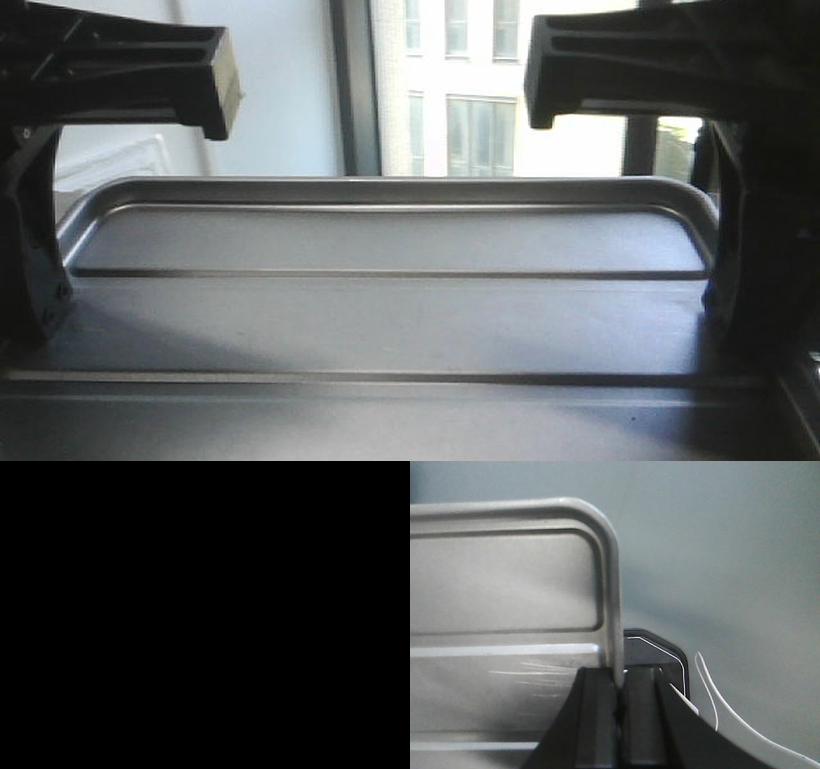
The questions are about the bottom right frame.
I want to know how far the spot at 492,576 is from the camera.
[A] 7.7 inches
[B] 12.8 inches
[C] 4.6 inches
[C]
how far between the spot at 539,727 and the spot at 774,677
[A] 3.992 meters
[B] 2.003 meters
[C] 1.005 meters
[C]
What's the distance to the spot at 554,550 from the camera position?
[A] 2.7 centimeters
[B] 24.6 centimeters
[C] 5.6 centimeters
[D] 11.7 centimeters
[D]
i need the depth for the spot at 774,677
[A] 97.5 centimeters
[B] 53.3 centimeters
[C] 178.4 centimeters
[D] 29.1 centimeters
[A]
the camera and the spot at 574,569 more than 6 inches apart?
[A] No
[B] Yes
[A]
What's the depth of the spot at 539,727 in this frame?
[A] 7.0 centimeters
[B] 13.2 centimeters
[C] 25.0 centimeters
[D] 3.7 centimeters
[B]
